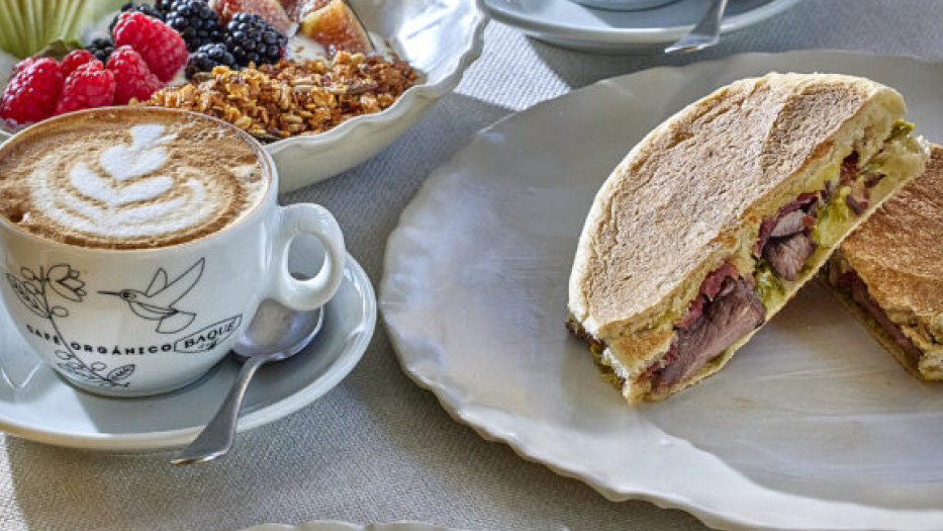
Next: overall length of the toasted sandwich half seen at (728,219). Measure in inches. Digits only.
5.9
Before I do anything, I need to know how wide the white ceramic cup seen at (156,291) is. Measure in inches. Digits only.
4.2
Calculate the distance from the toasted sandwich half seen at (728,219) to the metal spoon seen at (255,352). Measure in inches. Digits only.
7.3
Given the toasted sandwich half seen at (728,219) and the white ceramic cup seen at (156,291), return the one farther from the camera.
toasted sandwich half
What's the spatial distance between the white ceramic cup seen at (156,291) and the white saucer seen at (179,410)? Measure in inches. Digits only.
2.1
